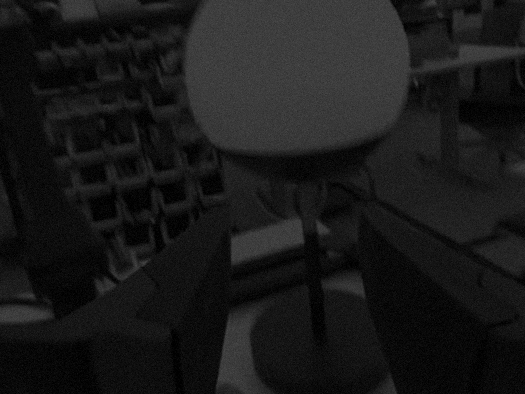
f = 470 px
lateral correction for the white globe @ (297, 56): right
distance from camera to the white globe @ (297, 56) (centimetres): 35.4
